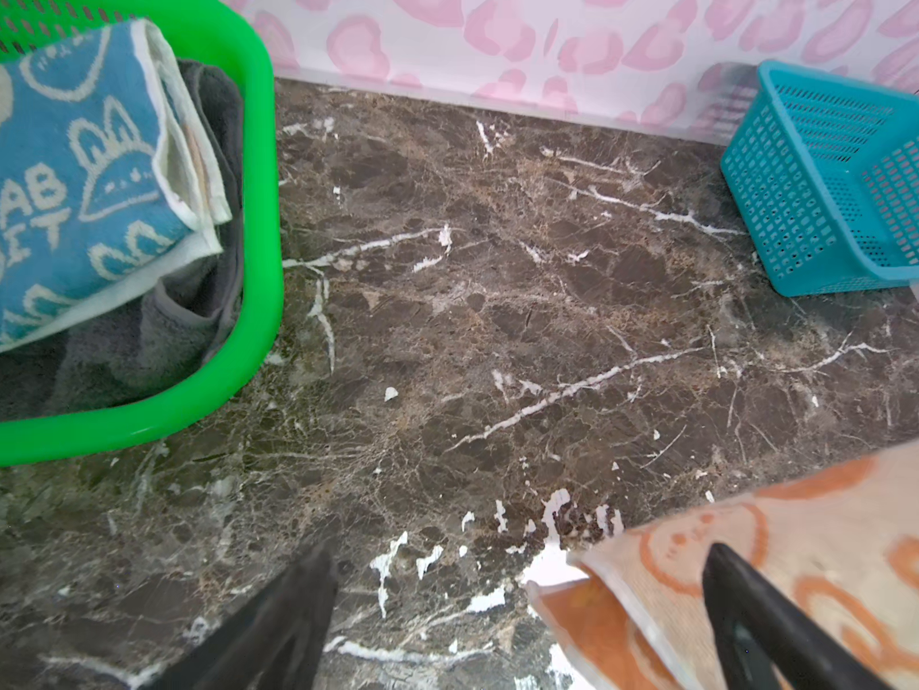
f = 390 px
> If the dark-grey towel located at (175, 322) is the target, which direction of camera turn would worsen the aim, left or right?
Right
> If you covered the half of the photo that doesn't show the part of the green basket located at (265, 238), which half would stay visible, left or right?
Left
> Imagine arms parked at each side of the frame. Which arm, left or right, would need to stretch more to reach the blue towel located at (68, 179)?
Right
